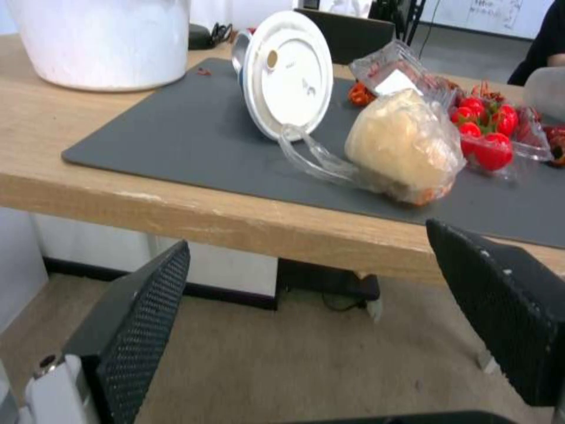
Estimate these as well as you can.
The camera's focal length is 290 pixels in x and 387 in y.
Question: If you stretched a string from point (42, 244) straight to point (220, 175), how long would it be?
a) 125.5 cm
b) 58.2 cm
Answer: a)

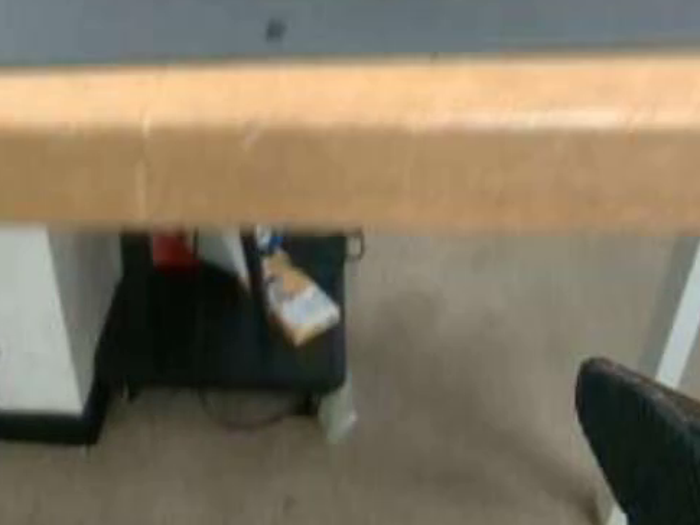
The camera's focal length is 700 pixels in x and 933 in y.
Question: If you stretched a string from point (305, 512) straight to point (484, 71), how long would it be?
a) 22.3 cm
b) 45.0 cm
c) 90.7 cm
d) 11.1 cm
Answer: c)

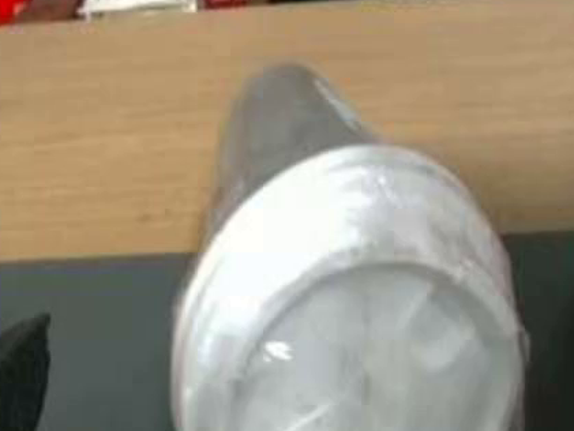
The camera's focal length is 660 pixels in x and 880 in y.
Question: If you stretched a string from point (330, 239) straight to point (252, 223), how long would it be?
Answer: 1.8 cm

